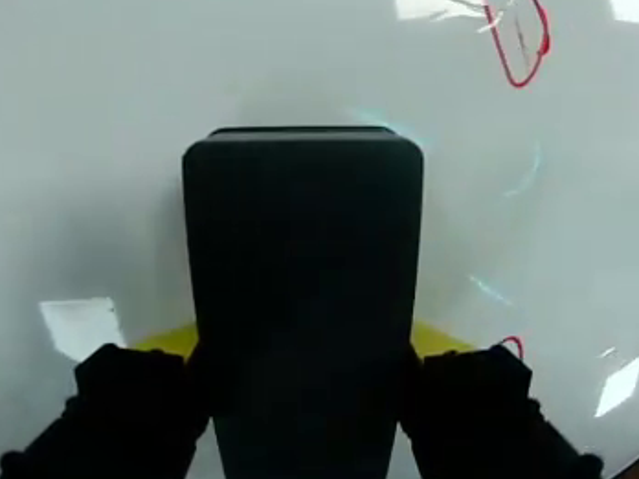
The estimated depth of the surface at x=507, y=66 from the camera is 10.4 centimetres.
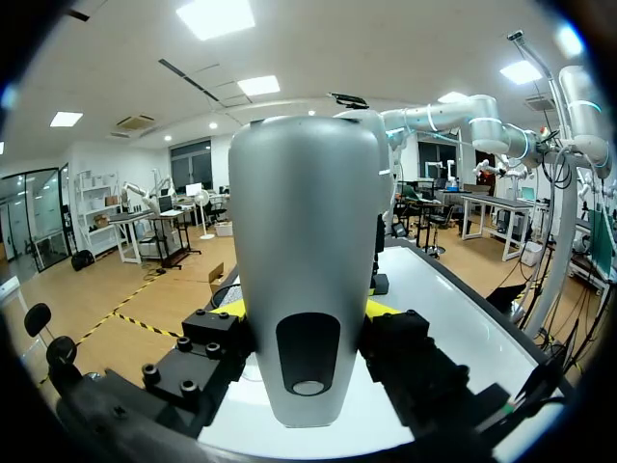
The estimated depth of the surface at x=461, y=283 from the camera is 42.1 centimetres.
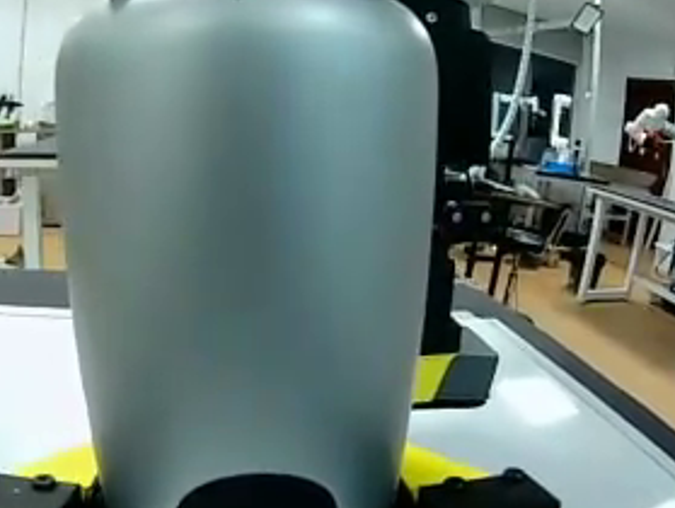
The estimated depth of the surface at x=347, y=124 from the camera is 6.2 centimetres.
